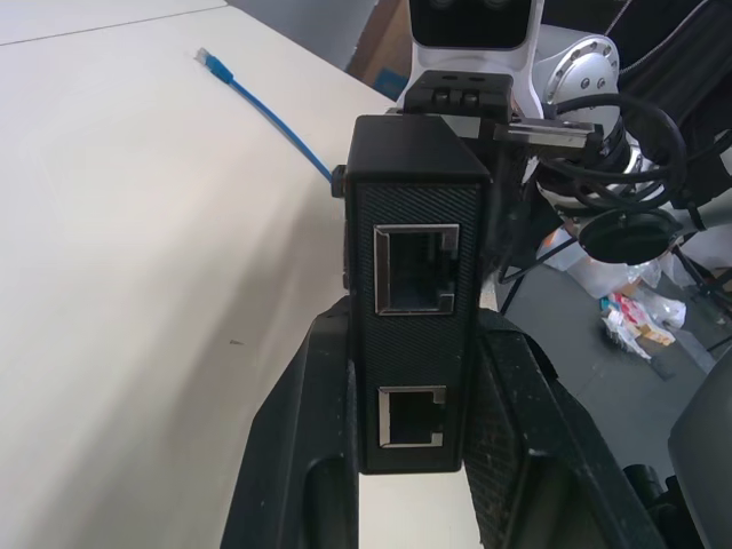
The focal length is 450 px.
Q1. If you stretched a string from the spot at (472, 296) straight to the spot at (127, 283), how long would it be?
A1. 18.8 cm

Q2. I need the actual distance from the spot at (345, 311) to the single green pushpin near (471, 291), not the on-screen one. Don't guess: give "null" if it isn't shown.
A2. null

Q3. Point to any box. Don't guess: give "null" if it isn't shown.
A3. (418, 172)

Q4. Depth to the spot at (405, 191), please.
A4. 6.9 cm

